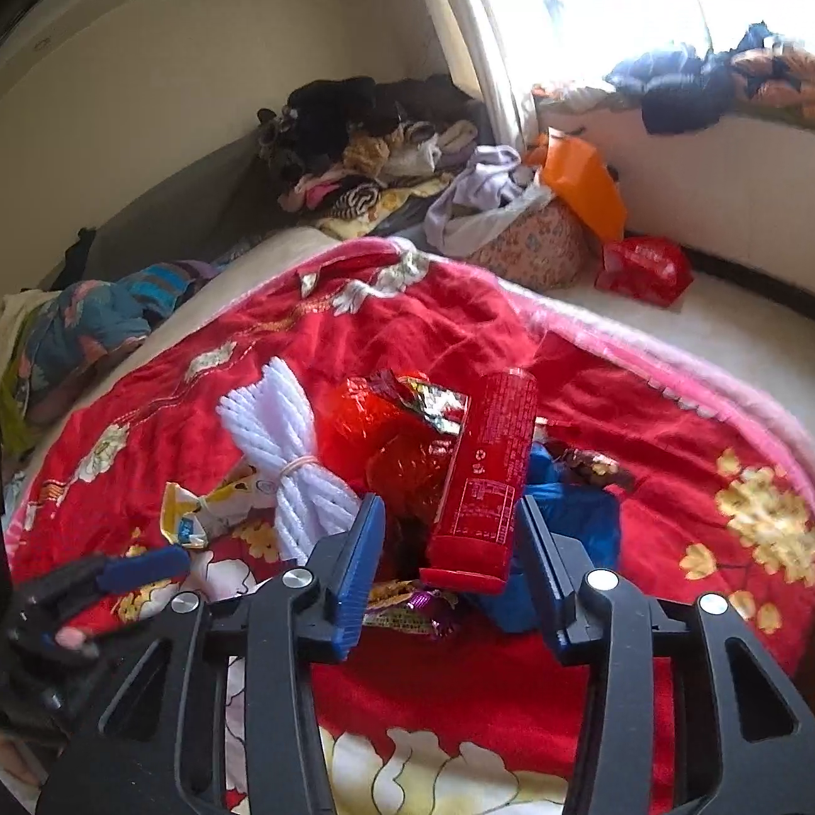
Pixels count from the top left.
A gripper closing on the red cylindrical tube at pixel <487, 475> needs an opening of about 2.9 cm.
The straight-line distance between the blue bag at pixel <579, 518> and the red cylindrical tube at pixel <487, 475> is 4.2 cm.
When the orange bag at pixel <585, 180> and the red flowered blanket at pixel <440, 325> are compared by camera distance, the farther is the orange bag.
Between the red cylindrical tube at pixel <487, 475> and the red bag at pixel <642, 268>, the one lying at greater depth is the red bag.
